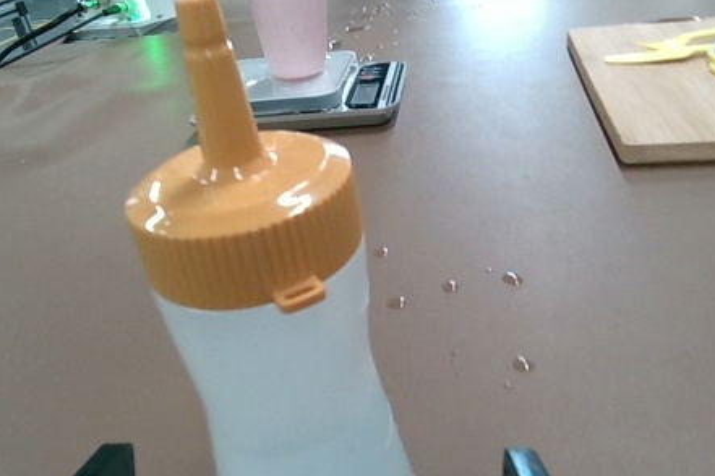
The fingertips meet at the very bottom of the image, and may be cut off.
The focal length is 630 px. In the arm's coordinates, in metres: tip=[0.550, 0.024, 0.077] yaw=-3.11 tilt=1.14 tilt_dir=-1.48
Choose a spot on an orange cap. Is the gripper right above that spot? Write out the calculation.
Orange cap: at (248, 217)
Going straight down, the gripper lands at: (324, 460)
Offset right in the image ≈ -0.002 m
Offset up in the image ≈ -0.001 m
Image right, in the arm's axes = (cos(yaw), sin(yaw)) = (cos(-3.11), sin(-3.11)) = (-1.000, -0.032)
Image up, in the arm's axes = (-sin(yaw), cos(yaw)) = (0.032, -1.000)
Move = offset right * image right + offset up * image up = -0.002 * (-1.000, -0.032) + (-0.001) * (0.032, -1.000) = (0.002, 0.001) m
Target = tip + move = (0.550, 0.024) + (0.002, 0.001) = (0.552, 0.025) m
Length of the move = sqrt(0.002^2 + 0.001^2) = 0.002 m
Lined up (within 0.02 m)? 0.002 < 0.02, so yes
